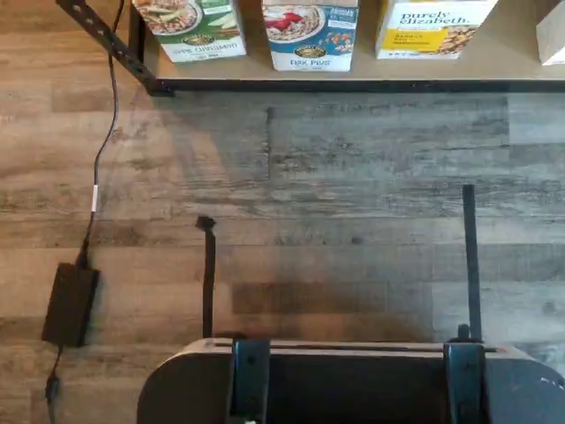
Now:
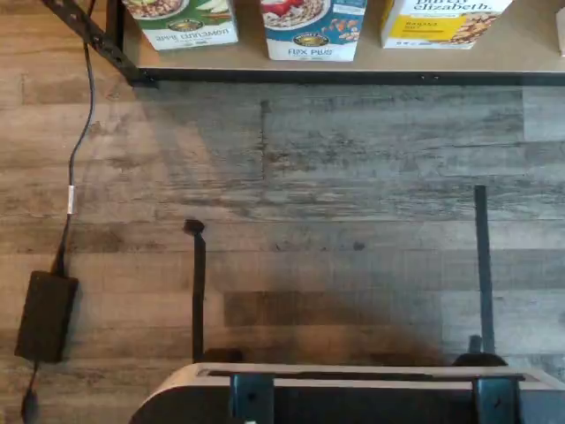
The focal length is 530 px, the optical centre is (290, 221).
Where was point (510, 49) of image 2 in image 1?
[493, 59]
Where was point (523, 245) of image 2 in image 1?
[509, 240]
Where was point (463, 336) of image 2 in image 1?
[453, 324]
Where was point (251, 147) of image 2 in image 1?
[258, 150]
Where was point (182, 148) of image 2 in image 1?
[195, 152]
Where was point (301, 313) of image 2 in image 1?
[303, 302]
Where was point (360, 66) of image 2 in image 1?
[356, 76]
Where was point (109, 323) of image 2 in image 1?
[127, 311]
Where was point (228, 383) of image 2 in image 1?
[230, 350]
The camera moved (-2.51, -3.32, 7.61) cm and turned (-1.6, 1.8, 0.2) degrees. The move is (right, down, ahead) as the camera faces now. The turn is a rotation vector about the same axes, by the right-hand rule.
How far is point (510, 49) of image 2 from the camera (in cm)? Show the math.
Match in image 1: (493, 59)
Lens distortion: small
Without the rotation = (493, 59) rotated by (1.6, -1.8, -0.2) degrees = (475, 44)
Parallax in x = 475 - 510 = -35 px
Pixels from centre = 475 - 290 = 185 px
Depth = (focal length * move right - pixels from centre * move ahead) / parallax = (530 * (-2.51) - 185 * 7.61) / (-35) = (-1330.3 - 1407.85) / (-35) = -2738.15 / (-35) = 78.2 cm
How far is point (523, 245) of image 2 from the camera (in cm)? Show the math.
Match in image 1: (509, 240)
Lens distortion: small
Without the rotation = (509, 240) rotated by (1.6, -1.8, -0.2) degrees = (490, 224)
Parallax in x = 490 - 523 = -33 px
Pixels from centre = 490 - 290 = 200 px
Depth = (focal length * move right - pixels from centre * move ahead) / parallax = (530 * (-2.51) - 200 * 7.61) / (-33) = (-1330.3 - 1522) / (-33) = -2852.3 / (-33) = 86.4 cm
